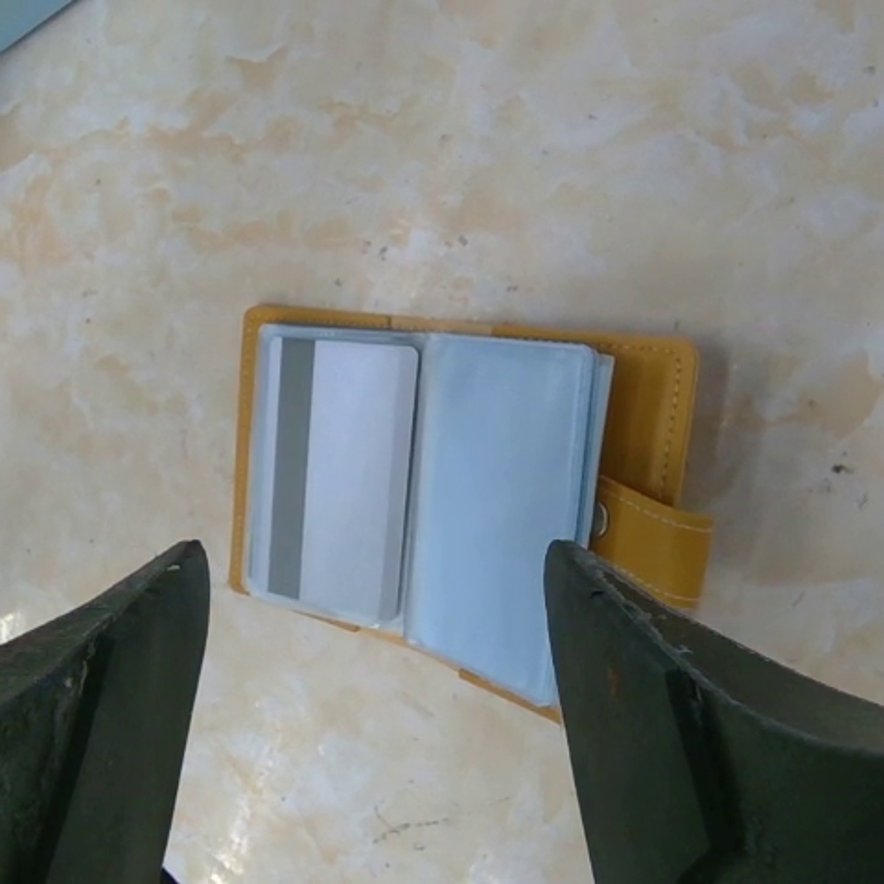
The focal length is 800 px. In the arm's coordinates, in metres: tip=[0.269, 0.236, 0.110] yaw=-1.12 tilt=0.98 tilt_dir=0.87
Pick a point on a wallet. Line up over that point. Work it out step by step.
Wallet: at (383, 441)
Spot straight below the gripper: (519, 525)
Offset right in the picture ≈ -0.049 m
Offset up in the picture ≈ 0.022 m
Picture right, in the arm's axes = (cos(yaw), sin(yaw)) = (cos(-1.12), sin(-1.12)) = (0.436, -0.900)
Picture up, in the arm's axes = (-sin(yaw), cos(yaw)) = (0.900, 0.436)
Move = offset right × picture right + offset up × picture up = -0.049 × (0.436, -0.900) + 0.022 × (0.900, 0.436) = (-0.002, 0.054) m
New position = tip + move = (0.269, 0.236) + (-0.002, 0.054) = (0.267, 0.290) m
Distance to move = √((-0.002)² + 0.054²) = 0.054 m
Lined up before moving (within 0.02 m)? 0.054 ≥ 0.02, so no
